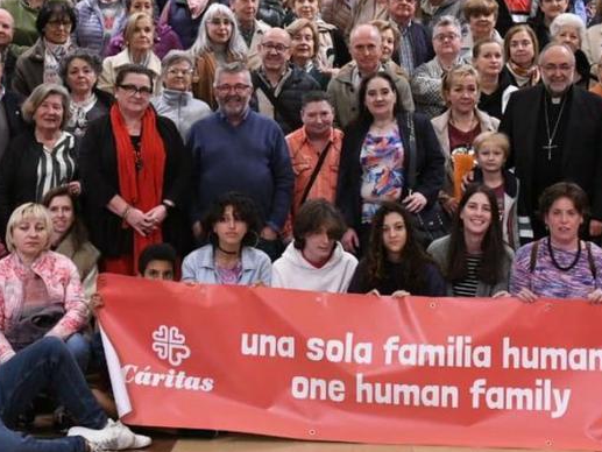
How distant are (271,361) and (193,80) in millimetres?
2589

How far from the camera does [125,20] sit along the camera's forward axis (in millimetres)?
10507

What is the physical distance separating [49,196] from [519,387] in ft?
8.99

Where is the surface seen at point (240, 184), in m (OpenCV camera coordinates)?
(-0.33, -0.22, 8.66)

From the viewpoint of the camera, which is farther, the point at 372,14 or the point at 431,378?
the point at 372,14

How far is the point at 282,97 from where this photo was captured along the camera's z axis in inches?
373

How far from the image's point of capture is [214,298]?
7.77m

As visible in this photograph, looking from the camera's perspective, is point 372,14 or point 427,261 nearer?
point 427,261

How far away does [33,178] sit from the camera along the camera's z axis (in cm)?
869

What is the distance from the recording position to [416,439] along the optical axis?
7565 mm

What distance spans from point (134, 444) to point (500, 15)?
499cm

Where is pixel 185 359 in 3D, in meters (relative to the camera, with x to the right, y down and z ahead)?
(-0.56, 0.65, 7.78)

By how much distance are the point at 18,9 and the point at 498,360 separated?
15.2 ft

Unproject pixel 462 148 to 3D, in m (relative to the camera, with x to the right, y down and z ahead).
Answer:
(0.90, -0.43, 8.87)

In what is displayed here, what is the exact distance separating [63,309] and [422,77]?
283cm

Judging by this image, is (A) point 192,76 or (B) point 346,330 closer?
(B) point 346,330

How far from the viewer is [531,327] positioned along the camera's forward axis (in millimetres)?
7578

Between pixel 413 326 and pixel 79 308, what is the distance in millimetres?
1660

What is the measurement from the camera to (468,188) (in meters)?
8.09

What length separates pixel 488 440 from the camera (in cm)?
751

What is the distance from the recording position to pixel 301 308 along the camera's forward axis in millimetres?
7711
